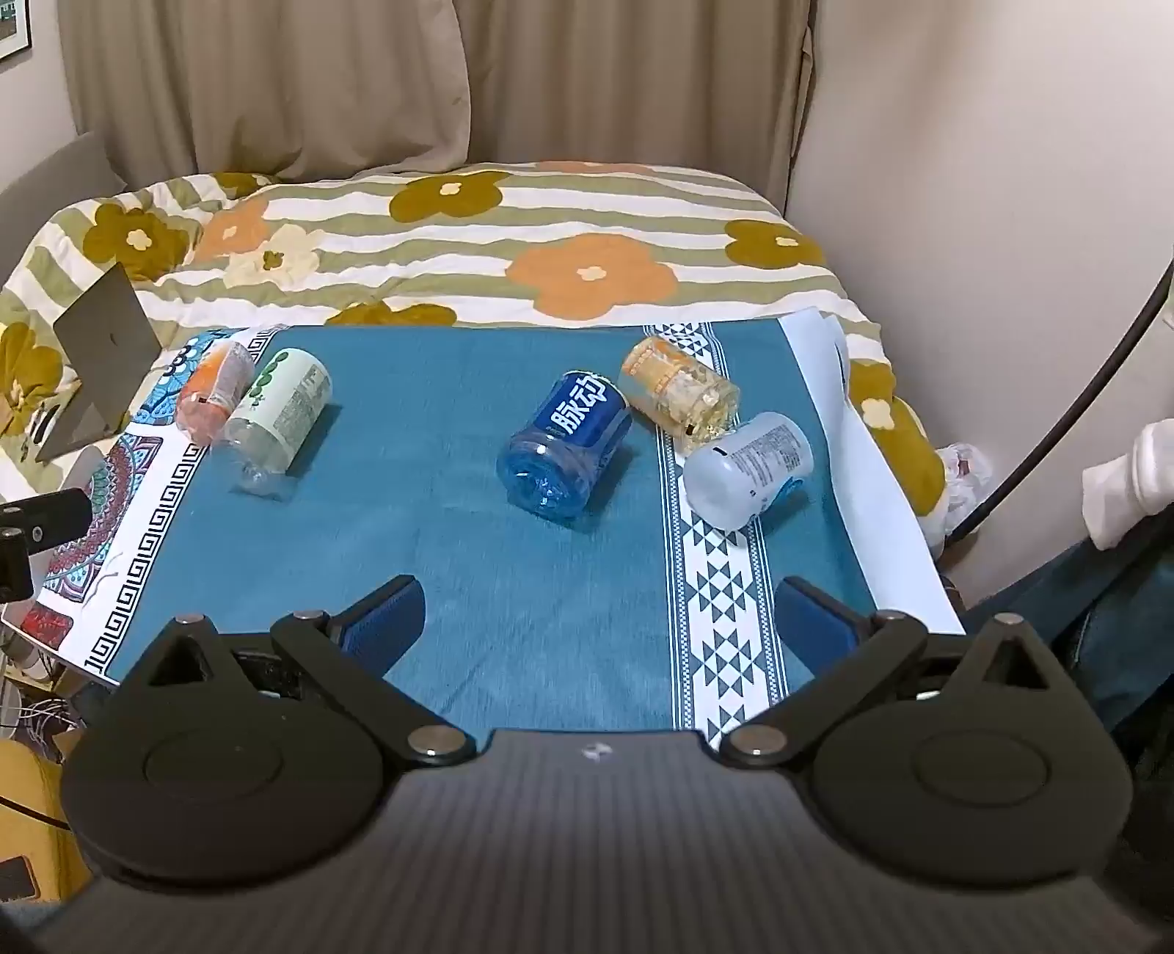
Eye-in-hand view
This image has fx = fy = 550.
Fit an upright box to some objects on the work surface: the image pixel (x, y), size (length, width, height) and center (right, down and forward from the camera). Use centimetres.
1. translucent white plastic bottle: [731, 480]; [7.9, 5.5, 6.0]; [11.1, 0.4, 36.4] cm
2. blue plastic bottle: [551, 467]; [8.6, 6.2, 6.2]; [-1.1, -1.5, 37.3] cm

